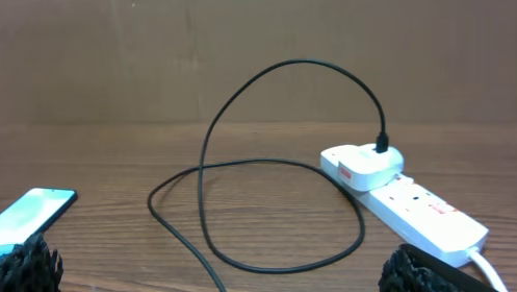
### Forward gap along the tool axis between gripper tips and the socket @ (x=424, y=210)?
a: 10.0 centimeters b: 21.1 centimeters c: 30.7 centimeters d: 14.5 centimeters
b

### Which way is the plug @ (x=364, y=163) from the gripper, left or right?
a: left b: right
b

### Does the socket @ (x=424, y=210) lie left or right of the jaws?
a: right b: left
a

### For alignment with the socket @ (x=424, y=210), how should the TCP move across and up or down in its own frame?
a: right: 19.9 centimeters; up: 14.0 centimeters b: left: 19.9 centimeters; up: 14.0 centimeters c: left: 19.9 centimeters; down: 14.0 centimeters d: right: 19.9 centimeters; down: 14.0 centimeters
d

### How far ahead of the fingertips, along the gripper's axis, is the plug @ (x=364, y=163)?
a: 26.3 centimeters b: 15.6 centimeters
a

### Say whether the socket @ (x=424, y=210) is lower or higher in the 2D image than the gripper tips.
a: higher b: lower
a

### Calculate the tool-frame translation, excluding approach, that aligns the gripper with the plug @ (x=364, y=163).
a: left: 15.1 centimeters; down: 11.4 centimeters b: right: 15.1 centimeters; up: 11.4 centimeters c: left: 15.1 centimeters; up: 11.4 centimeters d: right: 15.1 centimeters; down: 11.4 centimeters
d

